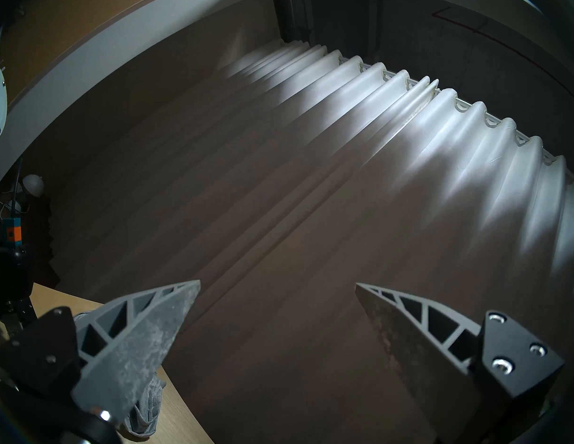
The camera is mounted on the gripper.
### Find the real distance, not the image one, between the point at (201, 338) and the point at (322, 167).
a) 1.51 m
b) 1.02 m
b) 1.02 m

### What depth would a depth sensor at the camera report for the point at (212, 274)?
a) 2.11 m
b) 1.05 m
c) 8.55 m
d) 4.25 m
b) 1.05 m

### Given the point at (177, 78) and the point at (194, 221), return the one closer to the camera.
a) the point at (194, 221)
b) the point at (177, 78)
a) the point at (194, 221)

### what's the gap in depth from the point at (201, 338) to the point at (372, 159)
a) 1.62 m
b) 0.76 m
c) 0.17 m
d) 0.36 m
d) 0.36 m

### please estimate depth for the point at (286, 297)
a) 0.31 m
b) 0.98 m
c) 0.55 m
b) 0.98 m

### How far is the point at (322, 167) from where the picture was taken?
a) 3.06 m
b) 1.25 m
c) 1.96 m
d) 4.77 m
b) 1.25 m

